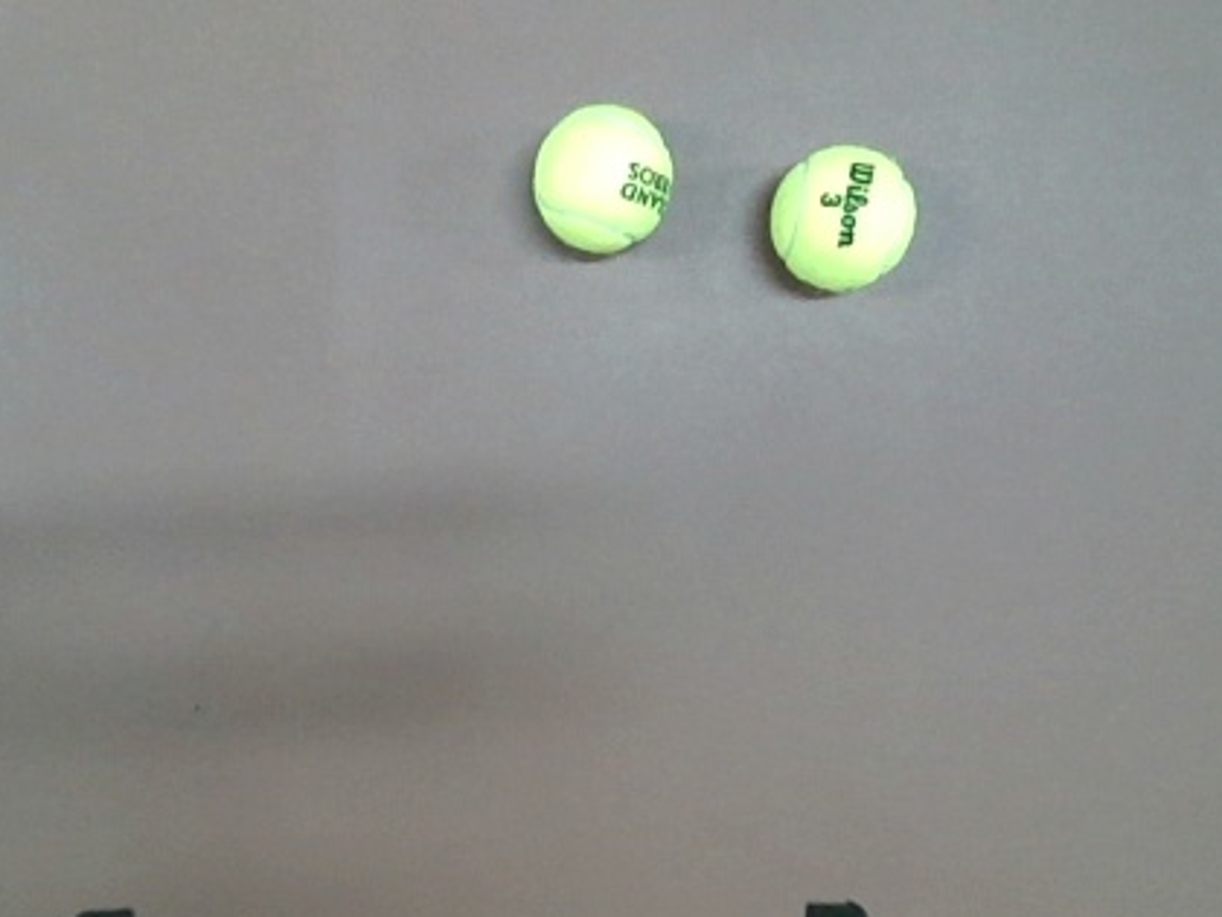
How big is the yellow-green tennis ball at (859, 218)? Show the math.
Actual span ~ 6.7 cm
Edges: (772, 218), (915, 218)
Apparent span = 915 - 772 = 143 px
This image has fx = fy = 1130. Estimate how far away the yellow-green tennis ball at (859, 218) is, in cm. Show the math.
Depth = focal length * actual span / apparent span = 1130 * 6.7 / 143 = 52.9 cm
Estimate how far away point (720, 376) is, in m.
0.593
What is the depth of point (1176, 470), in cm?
59.4
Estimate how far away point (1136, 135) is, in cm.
57.0
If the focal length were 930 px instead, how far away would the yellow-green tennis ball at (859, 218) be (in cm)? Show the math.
Depth = focal length * actual span / apparent span = 930 * 6.7 / 143 = 43.6 cm
